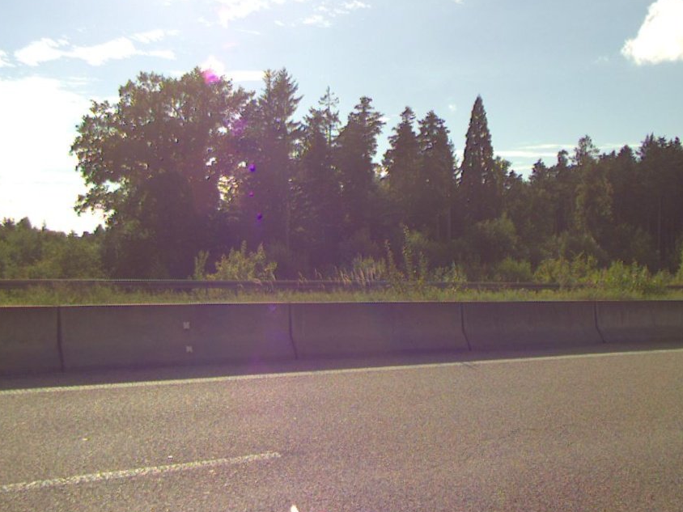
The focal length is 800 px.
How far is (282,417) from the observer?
280 inches

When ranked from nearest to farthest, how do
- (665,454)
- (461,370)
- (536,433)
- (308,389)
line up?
1. (665,454)
2. (536,433)
3. (308,389)
4. (461,370)

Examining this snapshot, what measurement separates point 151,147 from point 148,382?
65.0 m

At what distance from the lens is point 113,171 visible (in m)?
68.4

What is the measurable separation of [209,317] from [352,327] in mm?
2509

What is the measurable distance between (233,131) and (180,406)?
7153 cm

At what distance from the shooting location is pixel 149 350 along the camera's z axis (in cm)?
1058

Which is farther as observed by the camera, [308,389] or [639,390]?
[639,390]

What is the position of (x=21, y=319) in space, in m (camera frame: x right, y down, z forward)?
(-4.05, 0.76, 9.73)

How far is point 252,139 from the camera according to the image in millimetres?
77819

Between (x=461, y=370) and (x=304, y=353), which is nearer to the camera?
(x=461, y=370)

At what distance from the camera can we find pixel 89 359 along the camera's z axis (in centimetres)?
1002

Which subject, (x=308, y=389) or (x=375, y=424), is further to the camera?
(x=308, y=389)

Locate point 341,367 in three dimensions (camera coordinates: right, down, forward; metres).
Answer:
(-0.03, 1.43, 10.66)

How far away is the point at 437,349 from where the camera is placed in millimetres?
13028

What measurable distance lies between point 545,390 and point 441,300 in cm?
454

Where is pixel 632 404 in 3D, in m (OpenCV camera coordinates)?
(3.01, 1.49, 8.65)

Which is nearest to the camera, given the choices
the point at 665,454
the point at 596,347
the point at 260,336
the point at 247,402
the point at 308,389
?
the point at 665,454

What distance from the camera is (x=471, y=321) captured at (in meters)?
14.2

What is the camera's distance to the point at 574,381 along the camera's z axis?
33.4ft

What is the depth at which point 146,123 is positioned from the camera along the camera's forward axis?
233 ft

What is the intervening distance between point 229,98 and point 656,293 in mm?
65511

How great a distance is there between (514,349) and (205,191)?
6461 centimetres
